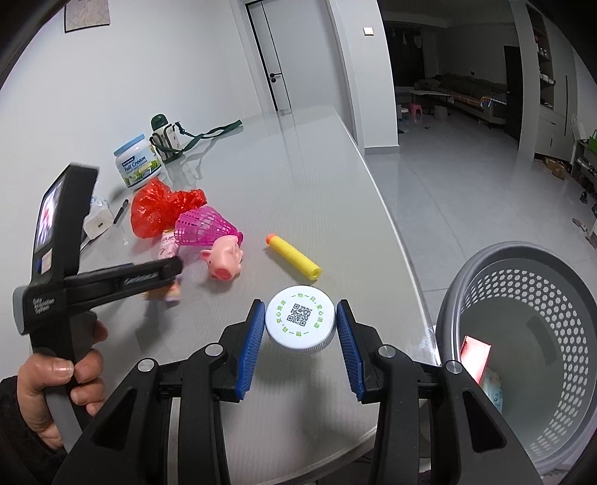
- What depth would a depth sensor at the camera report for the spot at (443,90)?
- Approximately 346.4 cm.
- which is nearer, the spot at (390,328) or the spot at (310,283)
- The spot at (390,328).
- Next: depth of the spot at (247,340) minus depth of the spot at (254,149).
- Approximately -43.0 cm.
